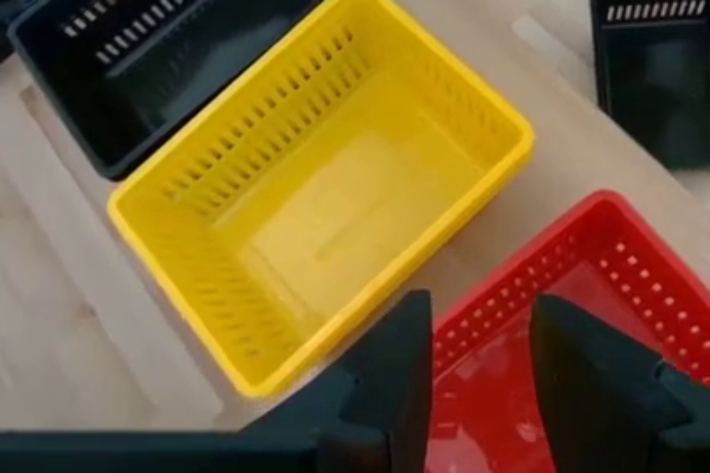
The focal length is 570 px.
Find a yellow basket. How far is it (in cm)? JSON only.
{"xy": [299, 199], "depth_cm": 29.7}
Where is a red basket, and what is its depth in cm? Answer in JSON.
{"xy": [596, 261], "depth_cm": 25.4}
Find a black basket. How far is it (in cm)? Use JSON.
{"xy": [677, 48], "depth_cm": 45.7}
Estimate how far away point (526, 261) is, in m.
0.225
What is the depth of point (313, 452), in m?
0.035
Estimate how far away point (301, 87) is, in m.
0.276
